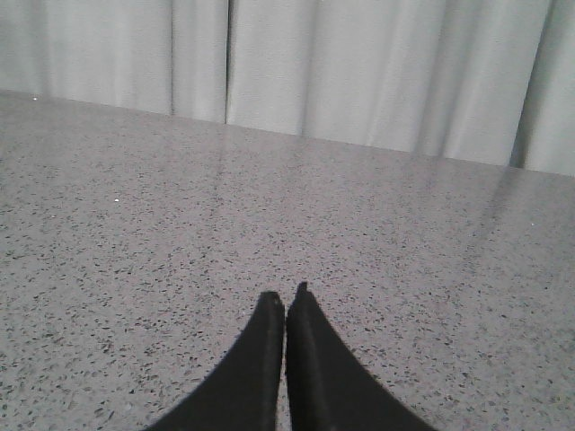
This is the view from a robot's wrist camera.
the surface at (438, 336) distance from viewpoint	26 centimetres
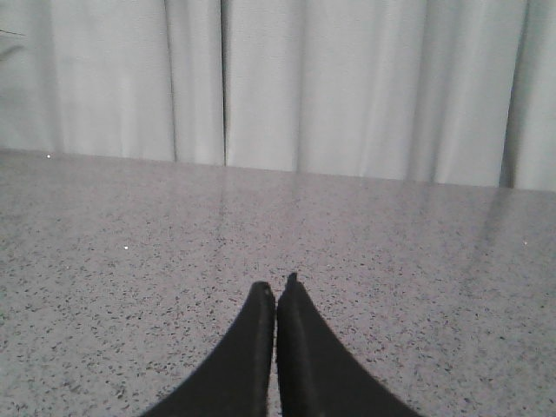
the surface at (329, 238) distance from viewpoint	41 centimetres
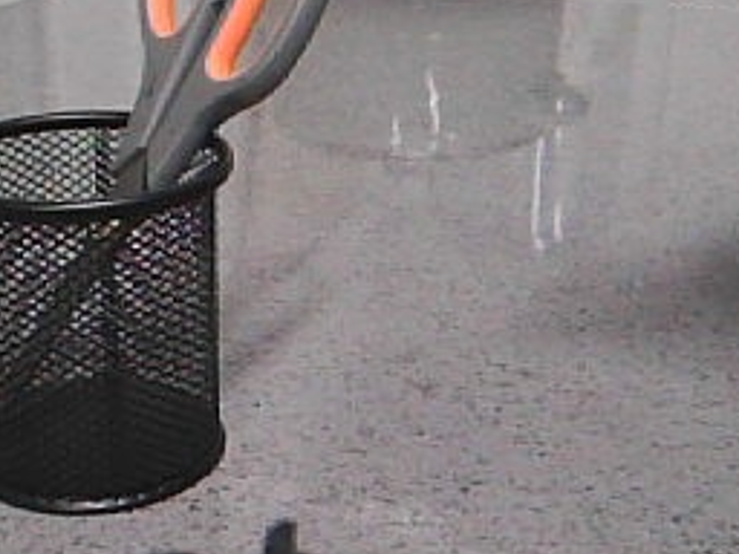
the surface at (373, 105) distance from viewpoint	78 centimetres
